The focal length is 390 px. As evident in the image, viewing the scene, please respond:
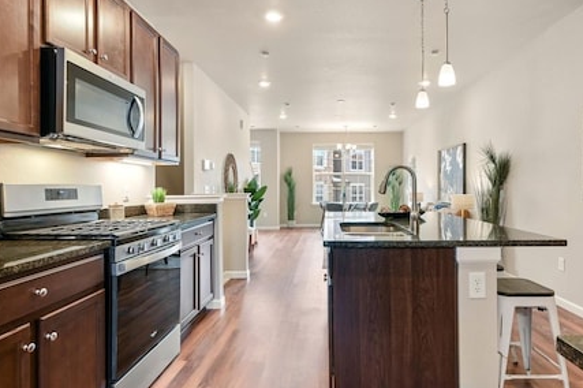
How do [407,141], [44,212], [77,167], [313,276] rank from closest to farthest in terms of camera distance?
[44,212] < [77,167] < [313,276] < [407,141]

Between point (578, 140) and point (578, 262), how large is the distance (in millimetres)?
1096

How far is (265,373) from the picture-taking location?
2.59 meters

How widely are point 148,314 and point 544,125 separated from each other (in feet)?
13.1

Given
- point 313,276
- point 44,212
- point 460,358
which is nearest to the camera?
point 460,358

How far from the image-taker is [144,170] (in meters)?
3.83

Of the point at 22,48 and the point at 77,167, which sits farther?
the point at 77,167

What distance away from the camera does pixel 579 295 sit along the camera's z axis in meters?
3.29

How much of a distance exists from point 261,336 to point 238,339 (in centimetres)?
18

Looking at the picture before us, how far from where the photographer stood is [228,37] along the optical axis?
159 inches

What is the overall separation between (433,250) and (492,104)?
412 centimetres

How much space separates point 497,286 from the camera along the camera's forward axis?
6.59 feet

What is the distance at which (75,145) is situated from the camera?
243cm

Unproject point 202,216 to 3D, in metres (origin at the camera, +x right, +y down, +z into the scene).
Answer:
(-0.79, 0.20, 3.66)

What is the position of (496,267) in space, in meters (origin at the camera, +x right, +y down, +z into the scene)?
(1.03, 0.37, 1.90)

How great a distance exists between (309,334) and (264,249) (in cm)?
454

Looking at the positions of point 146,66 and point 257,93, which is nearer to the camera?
point 146,66

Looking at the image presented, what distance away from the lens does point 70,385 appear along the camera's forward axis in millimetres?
1761

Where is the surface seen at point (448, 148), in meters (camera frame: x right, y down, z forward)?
(2.93, -0.85, 7.07)

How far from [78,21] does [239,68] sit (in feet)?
9.46

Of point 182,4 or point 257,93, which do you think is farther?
point 257,93

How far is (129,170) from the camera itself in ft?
11.6

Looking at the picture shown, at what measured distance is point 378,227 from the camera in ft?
9.26
